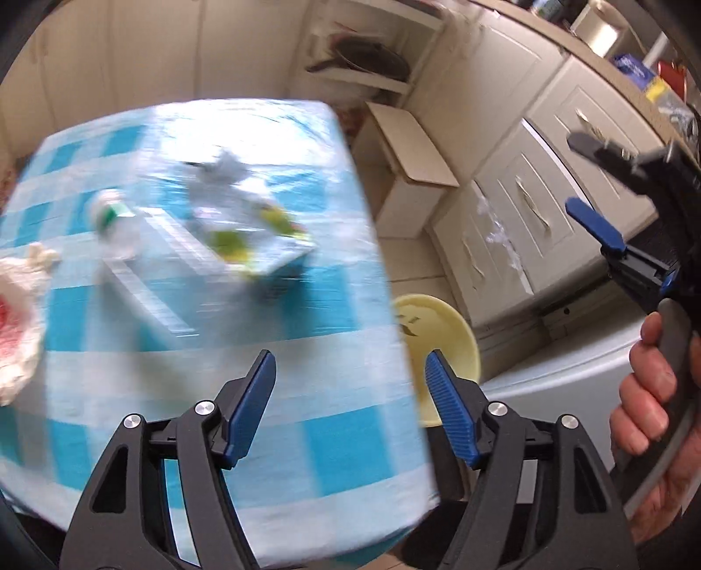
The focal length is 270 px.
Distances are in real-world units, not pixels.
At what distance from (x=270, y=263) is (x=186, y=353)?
8.5cm

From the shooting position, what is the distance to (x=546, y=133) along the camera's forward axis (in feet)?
1.243

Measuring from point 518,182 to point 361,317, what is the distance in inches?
19.81

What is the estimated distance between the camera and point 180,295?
169mm

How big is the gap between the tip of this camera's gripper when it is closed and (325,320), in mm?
66

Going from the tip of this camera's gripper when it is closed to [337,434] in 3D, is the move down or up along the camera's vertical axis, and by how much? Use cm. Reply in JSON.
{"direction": "down", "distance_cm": 6.4}

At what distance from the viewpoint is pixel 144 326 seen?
15.0 centimetres

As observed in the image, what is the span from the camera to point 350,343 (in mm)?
190

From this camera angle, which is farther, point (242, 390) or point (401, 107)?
point (401, 107)

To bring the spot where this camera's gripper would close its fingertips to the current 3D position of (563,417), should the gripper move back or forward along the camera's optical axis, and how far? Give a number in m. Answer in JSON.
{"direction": "back", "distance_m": 0.071}

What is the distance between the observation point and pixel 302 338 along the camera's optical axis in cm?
18.3

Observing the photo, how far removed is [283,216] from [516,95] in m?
0.619

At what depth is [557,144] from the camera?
1.187ft

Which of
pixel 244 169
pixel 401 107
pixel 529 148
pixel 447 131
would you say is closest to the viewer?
pixel 244 169

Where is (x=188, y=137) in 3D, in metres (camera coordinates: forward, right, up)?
(0.233, -0.182, 0.167)

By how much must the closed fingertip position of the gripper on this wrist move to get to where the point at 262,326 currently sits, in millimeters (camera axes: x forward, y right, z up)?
(48, -60, 6)

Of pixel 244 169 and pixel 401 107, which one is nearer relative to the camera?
pixel 244 169

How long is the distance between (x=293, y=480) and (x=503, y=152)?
0.687m

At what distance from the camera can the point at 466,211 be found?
642mm

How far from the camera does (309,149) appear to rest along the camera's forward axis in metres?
0.272

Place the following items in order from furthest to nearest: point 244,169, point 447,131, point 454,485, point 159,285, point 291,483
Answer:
point 447,131, point 454,485, point 244,169, point 159,285, point 291,483

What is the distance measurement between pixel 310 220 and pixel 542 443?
0.223 m

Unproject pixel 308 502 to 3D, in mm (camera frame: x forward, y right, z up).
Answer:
(130, -26, -139)

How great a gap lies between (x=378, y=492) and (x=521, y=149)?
2.108 ft

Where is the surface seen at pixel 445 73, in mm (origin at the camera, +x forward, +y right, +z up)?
(584, 288, 630)

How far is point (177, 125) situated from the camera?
0.777 feet
